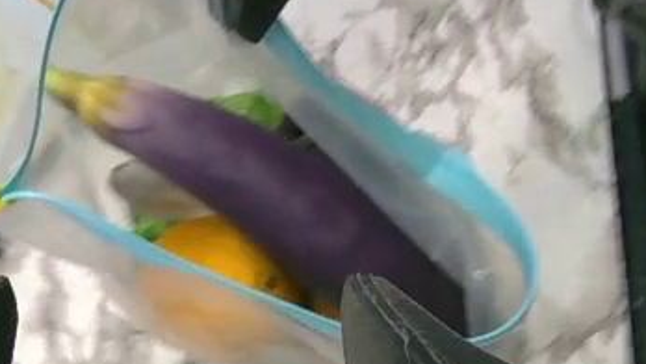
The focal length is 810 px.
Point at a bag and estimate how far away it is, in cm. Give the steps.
Pixel: (201, 286)
Edges: (45, 48), (530, 306)
Apparent size = √((530 − 45)² + (306 − 48)²) = 549 px
Real size ≈ 19.7 cm
Depth = focal length × real size / apparent size = 810 × 19.7 / 549 = 29.1 cm
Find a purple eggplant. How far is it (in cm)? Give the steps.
Pixel: (271, 184)
Edges: (238, 225), (298, 145)
Apparent size = √((298 − 238)² + (225 − 145)²) = 100 px
Real size ≈ 3.6 cm
Depth = focal length × real size / apparent size = 810 × 3.6 / 100 = 29.2 cm
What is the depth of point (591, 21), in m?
0.599
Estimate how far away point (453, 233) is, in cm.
27.7
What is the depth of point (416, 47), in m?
0.647
